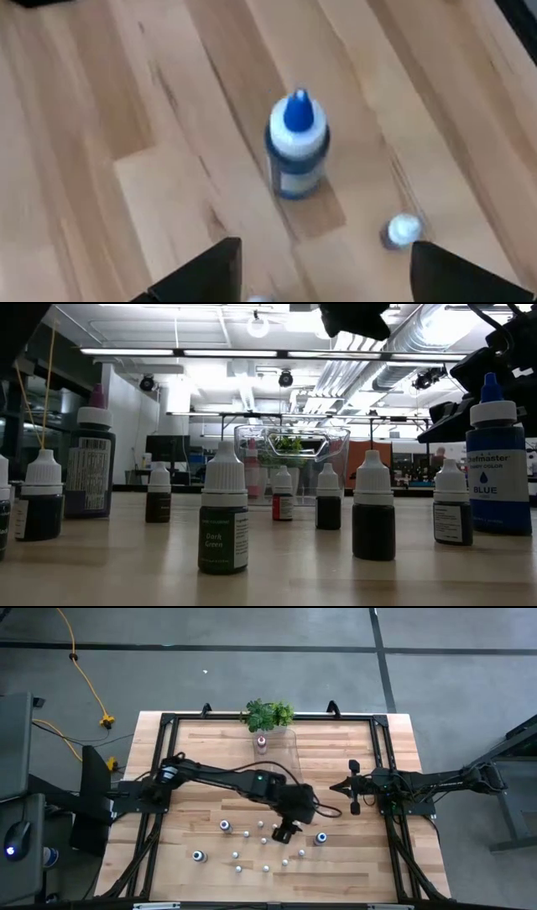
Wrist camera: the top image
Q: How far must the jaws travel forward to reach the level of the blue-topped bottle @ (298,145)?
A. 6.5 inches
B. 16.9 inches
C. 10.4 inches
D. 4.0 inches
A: D
